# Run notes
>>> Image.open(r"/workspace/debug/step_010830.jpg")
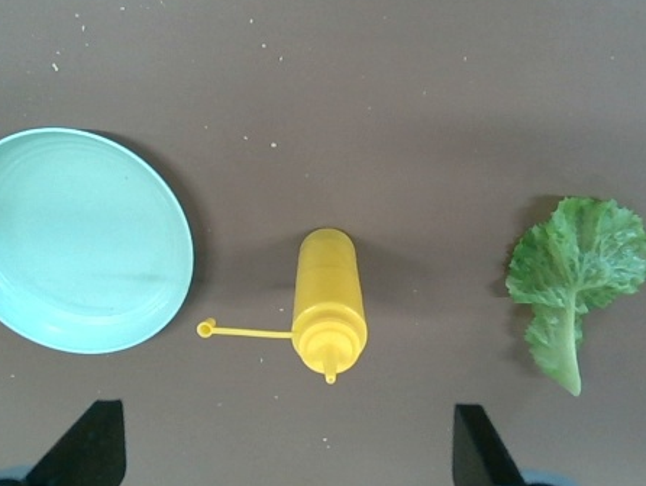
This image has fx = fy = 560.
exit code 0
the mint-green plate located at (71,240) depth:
18.8 inches
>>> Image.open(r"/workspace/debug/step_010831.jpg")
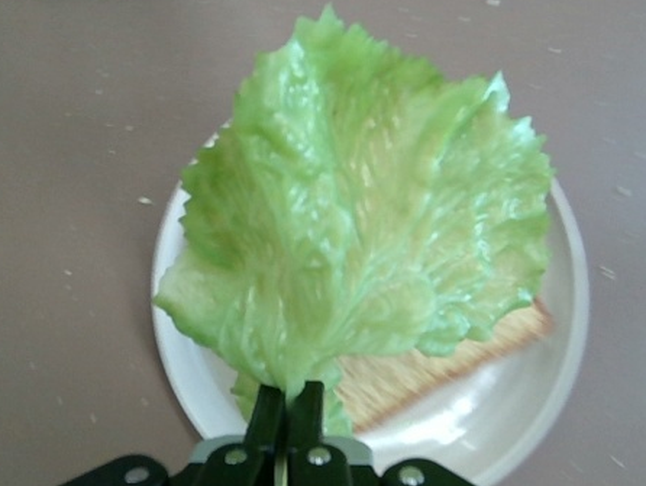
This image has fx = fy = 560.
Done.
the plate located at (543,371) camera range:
10.5 inches
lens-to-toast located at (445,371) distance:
10.0 inches
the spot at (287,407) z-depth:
5.8 inches
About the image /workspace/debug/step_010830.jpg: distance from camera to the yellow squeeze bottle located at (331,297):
14.2 inches
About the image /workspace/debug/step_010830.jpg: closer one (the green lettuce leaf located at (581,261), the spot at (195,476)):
the green lettuce leaf located at (581,261)
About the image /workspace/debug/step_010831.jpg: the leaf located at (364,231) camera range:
5.5 inches
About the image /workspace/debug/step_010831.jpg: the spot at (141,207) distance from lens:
10.2 inches
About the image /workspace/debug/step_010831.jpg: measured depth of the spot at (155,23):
10.6 inches
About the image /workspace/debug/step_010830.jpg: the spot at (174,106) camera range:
17.2 inches
